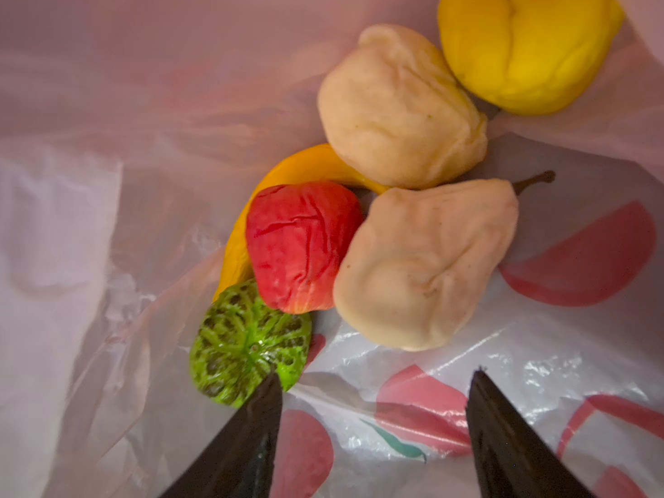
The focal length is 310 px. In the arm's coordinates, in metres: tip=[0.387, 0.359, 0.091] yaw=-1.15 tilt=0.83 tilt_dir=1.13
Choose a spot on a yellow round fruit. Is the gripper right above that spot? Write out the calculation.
Yellow round fruit: pixel (529, 11)
Spot straight below the gripper: (462, 343)
Offset right in the picture: about 0.045 m
Offset up in the picture: about 0.128 m
Picture right, in the arm's axes = (cos(yaw), sin(yaw)) = (cos(-1.15), sin(-1.15)) = (0.408, -0.913)
Picture up, in the arm's axes = (-sin(yaw), cos(yaw)) = (0.913, 0.408)
Move = offset right * picture right + offset up * picture up = 0.045 * (0.408, -0.913) + 0.128 * (0.913, 0.408) = (0.135, 0.011) m
Target = tip + move = (0.387, 0.359) + (0.135, 0.011) = (0.522, 0.370) m
Length of the move = sqrt(0.135^2 + 0.011^2) = 0.135 m
Lined up (within 0.02 m)? 0.135 >= 0.02, so no
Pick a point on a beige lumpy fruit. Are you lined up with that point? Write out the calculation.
Beige lumpy fruit: pixel (433, 238)
Spot straight below the gripper: (462, 343)
Offset right in the picture: about 0.006 m, ignoring height (the point only appears left of the landing spot because of the viewpoint)
Offset up in the picture: about 0.048 m
Picture right, in the arm's axes = (cos(yaw), sin(yaw)) = (cos(-1.15), sin(-1.15)) = (0.408, -0.913)
Picture up, in the arm's axes = (-sin(yaw), cos(yaw)) = (0.913, 0.408)
Move = offset right * picture right + offset up * picture up = 0.006 * (0.408, -0.913) + 0.048 * (0.913, 0.408) = (0.046, 0.014) m
Target = tip + move = (0.387, 0.359) + (0.046, 0.014) = (0.433, 0.373) m
Length of the move = sqrt(0.046^2 + 0.014^2) = 0.048 m
Lined up (within 0.02 m)? 0.048 >= 0.02, so no
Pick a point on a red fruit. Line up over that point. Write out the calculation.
Red fruit: pixel (302, 219)
Spot straight below the gripper: (462, 343)
Offset right in the picture: about -0.059 m
Offset up in the picture: about 0.059 m
Picture right, in the arm's axes = (cos(yaw), sin(yaw)) = (cos(-1.15), sin(-1.15)) = (0.408, -0.913)
Picture up, in the arm's axes = (-sin(yaw), cos(yaw)) = (0.913, 0.408)
Move = offset right * picture right + offset up * picture up = -0.059 * (0.408, -0.913) + 0.059 * (0.913, 0.408) = (0.030, 0.078) m
Target = tip + move = (0.387, 0.359) + (0.030, 0.078) = (0.417, 0.437) m
Length of the move = sqrt(0.030^2 + 0.078^2) = 0.084 m
Already lined up (within 0.02 m)? 0.084 >= 0.02, so no
